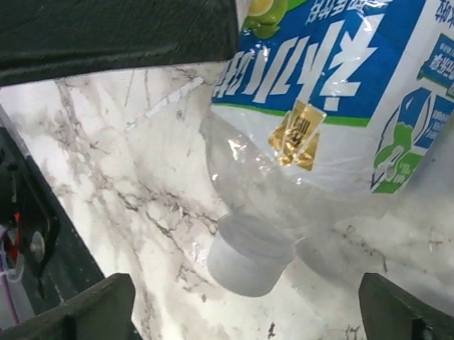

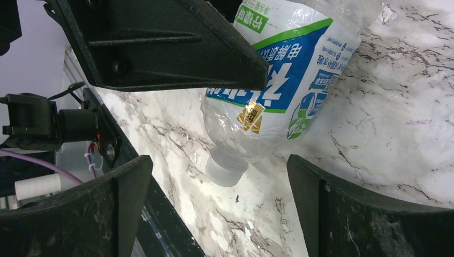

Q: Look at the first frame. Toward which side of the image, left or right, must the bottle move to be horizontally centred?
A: left
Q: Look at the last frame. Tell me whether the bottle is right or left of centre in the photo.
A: right
